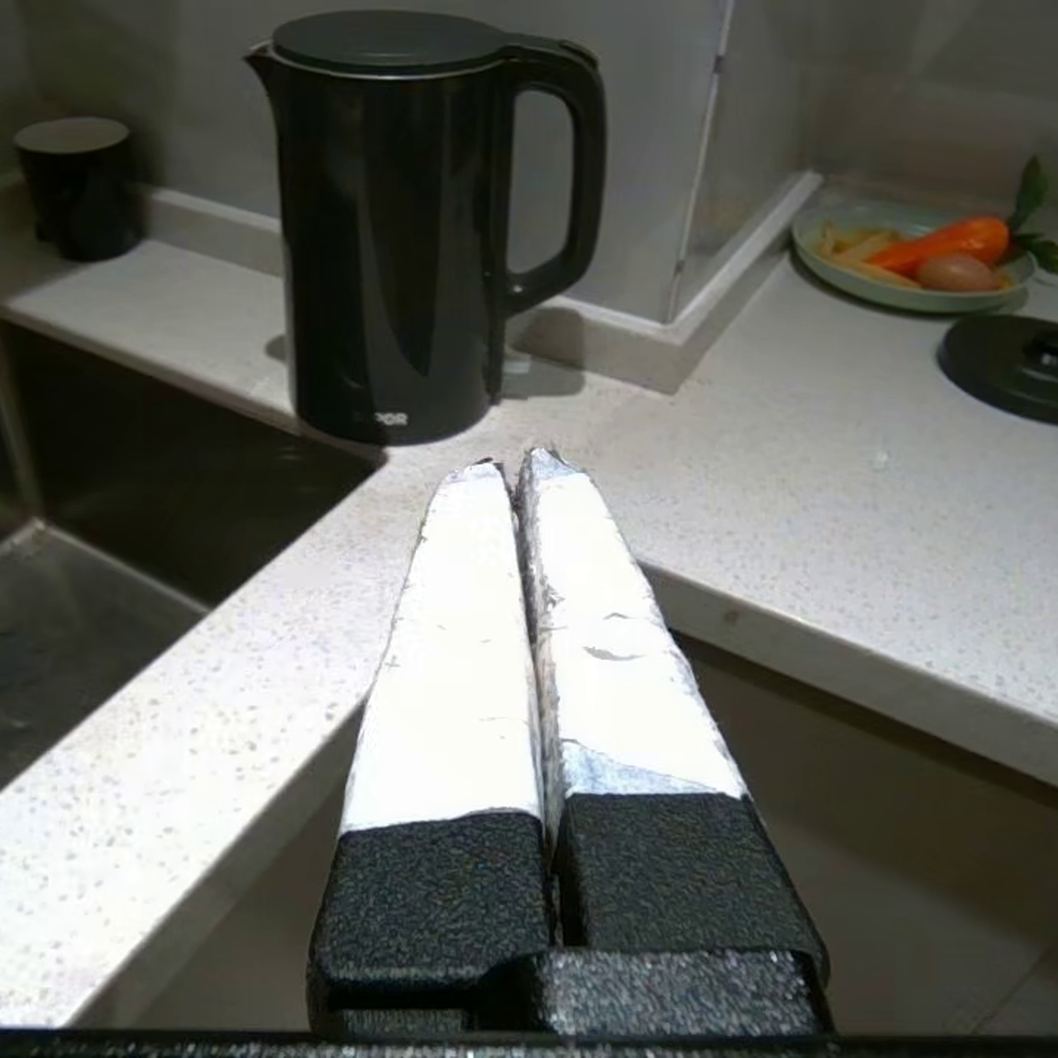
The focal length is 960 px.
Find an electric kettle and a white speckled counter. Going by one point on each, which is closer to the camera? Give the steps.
Electric kettle: pixel (410, 221), depth ≈ 50.9 cm
White speckled counter: pixel (807, 516), depth ≈ 56.0 cm
Comparison: 50.9 < 56.0
Answer: electric kettle
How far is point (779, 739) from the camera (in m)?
0.541
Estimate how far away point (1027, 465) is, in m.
0.604
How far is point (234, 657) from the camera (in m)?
0.462
